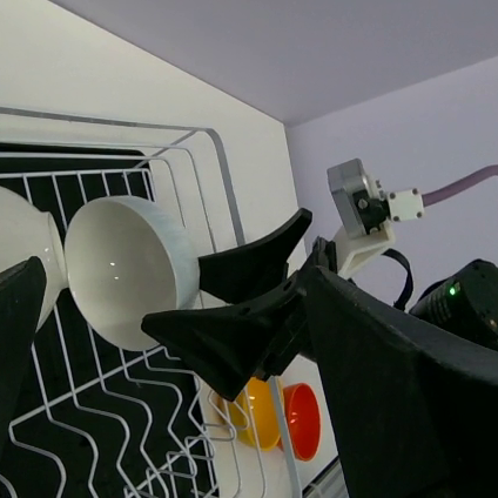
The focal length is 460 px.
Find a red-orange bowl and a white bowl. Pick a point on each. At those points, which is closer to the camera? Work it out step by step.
Red-orange bowl: at (302, 406), depth ≈ 74.5 cm
White bowl: at (132, 263), depth ≈ 33.3 cm
Comparison: 33.3 < 74.5
Answer: white bowl
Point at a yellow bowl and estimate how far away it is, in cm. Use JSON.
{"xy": [260, 403], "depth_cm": 66.1}
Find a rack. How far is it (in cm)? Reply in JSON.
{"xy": [200, 459], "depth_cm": 49.8}
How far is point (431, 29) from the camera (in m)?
0.711
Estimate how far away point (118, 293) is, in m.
0.341
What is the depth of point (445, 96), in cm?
88.0
